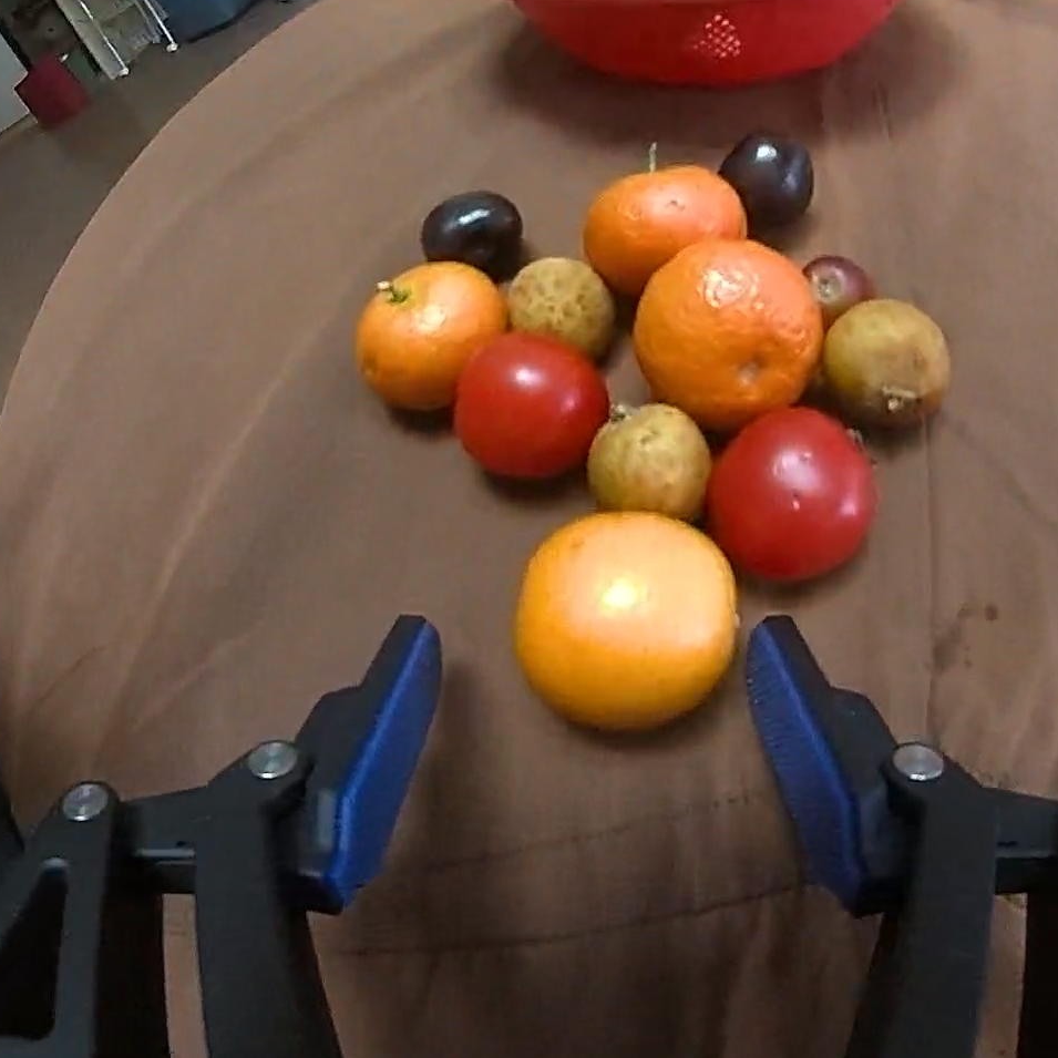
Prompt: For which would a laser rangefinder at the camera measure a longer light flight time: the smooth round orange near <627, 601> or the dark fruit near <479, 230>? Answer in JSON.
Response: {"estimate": "the dark fruit"}

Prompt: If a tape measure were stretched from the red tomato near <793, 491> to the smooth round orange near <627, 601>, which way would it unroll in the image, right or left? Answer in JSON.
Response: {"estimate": "left"}

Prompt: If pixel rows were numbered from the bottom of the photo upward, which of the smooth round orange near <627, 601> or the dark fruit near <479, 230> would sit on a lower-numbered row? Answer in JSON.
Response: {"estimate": "the smooth round orange"}

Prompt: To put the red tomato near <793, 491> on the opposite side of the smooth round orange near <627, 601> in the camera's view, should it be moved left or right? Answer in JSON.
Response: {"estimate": "left"}

